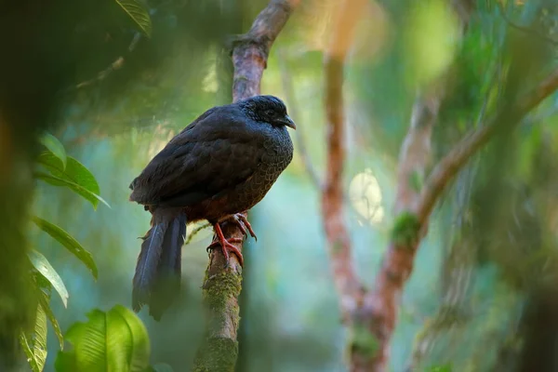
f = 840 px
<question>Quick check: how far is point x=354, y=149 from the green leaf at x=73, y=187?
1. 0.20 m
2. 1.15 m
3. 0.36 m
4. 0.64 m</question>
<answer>2</answer>
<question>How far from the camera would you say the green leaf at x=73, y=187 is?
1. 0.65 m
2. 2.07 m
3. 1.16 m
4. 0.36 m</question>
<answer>3</answer>
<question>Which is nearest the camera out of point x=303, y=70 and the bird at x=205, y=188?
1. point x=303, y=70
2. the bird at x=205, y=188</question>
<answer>2</answer>
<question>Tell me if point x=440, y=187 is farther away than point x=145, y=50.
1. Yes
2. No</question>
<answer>1</answer>
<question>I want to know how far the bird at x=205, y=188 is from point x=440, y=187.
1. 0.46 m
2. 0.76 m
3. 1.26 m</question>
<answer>2</answer>
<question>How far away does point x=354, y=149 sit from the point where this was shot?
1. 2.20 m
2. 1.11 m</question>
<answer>1</answer>
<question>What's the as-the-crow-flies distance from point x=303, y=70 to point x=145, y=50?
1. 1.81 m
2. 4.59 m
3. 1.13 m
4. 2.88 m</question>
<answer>3</answer>
